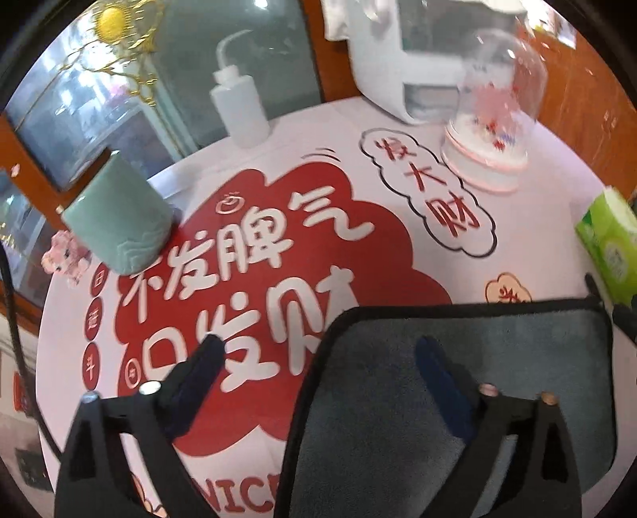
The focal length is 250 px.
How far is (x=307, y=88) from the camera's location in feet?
1.22

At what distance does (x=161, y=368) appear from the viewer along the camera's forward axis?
17.7cm

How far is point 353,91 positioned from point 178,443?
0.56m

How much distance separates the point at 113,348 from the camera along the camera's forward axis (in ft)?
0.64

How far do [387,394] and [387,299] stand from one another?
6.9 cm

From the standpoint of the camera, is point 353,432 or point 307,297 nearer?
point 353,432

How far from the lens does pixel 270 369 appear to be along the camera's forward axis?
165mm

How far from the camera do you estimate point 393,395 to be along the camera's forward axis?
0.447ft

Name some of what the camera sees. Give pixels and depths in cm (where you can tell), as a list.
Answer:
- desk (319, 132): 31.1 cm
- clear dome ornament (494, 116)
- green tissue pack (609, 243)
- white squeeze bottle (241, 106): 27.1 cm
- pale green cup (120, 219): 18.7 cm

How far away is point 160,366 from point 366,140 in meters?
0.35

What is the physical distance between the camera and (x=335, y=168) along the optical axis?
26.0cm

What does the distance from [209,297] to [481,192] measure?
0.961 ft

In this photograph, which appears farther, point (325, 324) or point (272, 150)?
point (272, 150)

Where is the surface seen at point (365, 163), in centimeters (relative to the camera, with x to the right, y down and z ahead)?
(5.6, -12.2, 25.7)

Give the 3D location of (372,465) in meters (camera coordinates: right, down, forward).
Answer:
(0.035, 0.121, 0.114)

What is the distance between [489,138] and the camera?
6.97 inches

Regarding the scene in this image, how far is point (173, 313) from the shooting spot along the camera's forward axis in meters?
0.20

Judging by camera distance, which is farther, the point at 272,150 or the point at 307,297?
the point at 272,150
